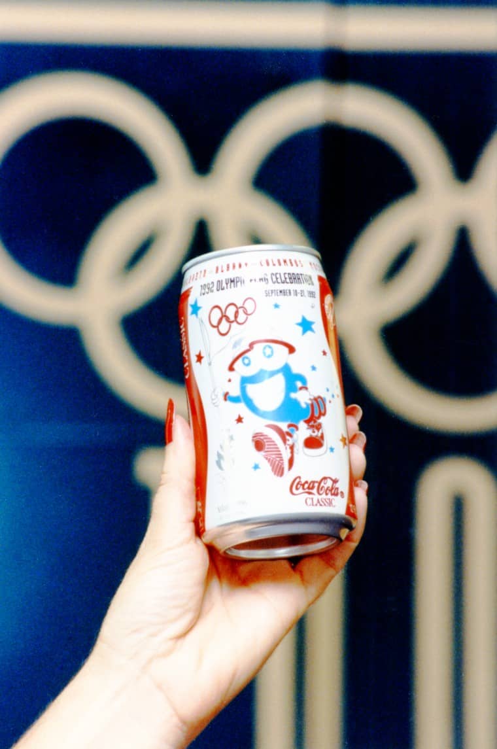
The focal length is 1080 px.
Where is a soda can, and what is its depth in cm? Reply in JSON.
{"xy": [267, 401], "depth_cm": 43.1}
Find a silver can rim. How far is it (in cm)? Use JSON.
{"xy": [250, 248], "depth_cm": 44.0}
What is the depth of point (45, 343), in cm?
62.5
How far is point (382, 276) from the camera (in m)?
0.63
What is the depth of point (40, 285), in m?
0.62
